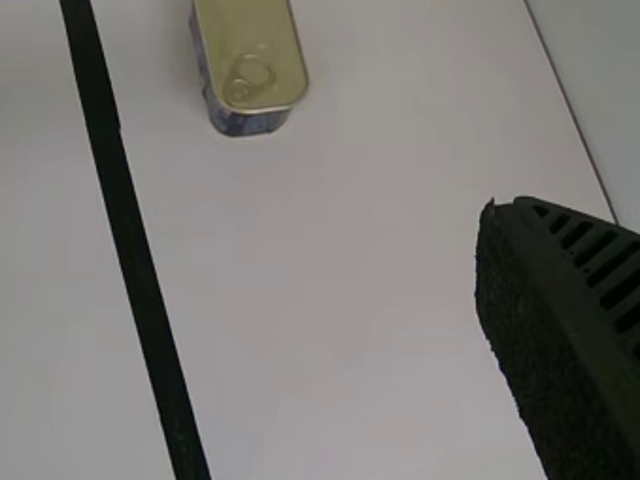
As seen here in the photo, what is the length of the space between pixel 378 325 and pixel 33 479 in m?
0.204

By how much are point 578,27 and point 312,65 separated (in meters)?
0.183

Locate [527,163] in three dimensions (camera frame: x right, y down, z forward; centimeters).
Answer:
(13.8, -5.2, 49.9)

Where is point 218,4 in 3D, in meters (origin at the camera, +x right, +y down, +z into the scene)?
(-0.059, -0.136, 0.416)

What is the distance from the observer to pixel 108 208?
420 mm

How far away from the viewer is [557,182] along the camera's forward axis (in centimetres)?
50.1

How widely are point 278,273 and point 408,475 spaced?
0.439 feet

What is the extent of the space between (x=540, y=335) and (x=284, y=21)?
362mm

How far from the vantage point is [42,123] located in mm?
421

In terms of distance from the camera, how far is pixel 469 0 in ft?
1.703

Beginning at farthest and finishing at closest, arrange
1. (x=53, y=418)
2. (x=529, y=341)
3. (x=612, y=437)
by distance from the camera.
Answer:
(x=53, y=418) → (x=529, y=341) → (x=612, y=437)

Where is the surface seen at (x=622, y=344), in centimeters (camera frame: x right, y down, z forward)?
(3.2, 1.1, 8.2)

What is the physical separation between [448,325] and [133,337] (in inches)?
7.31

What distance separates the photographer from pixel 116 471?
15.36 inches

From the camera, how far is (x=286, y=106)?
414 mm

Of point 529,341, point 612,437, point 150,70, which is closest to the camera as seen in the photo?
point 612,437

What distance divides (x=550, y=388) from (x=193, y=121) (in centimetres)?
38.0

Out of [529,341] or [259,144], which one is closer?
[529,341]

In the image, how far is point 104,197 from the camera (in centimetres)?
42.1

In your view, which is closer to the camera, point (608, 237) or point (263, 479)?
point (608, 237)

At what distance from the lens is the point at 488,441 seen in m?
0.446

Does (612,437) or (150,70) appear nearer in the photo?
(612,437)

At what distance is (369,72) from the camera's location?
1.590ft
